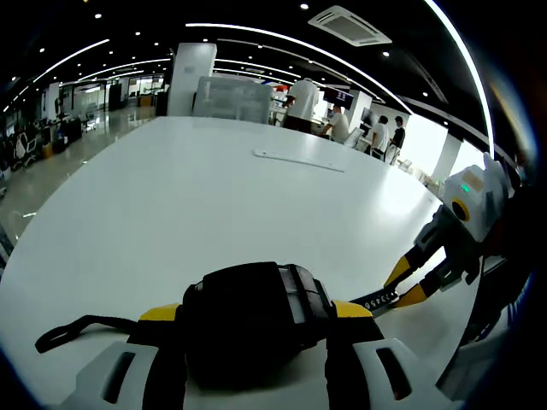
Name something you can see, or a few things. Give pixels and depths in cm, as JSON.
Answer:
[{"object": "tape measure case", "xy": [251, 341], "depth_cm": 5.8}]

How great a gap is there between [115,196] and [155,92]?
19.041 ft

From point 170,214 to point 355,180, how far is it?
49.0 cm

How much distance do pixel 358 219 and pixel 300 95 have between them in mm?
2763

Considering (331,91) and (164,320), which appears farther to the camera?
(331,91)

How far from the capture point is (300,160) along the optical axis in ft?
1.613

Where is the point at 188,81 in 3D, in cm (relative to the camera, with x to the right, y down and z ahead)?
(-175.5, -309.4, 303.5)

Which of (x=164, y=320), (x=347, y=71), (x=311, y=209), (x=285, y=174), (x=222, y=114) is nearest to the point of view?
(x=164, y=320)

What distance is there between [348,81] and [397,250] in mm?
6556

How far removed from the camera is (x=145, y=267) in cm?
14.2

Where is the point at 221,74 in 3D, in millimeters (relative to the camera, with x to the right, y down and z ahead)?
(-1521, -4993, 4824)

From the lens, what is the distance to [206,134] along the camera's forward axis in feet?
1.691

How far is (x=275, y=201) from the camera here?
0.284 meters

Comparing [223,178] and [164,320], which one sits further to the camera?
[223,178]

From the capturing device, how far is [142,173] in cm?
26.4

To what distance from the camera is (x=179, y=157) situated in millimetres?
341

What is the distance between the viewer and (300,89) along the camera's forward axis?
7.428ft

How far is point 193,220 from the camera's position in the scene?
0.682 feet
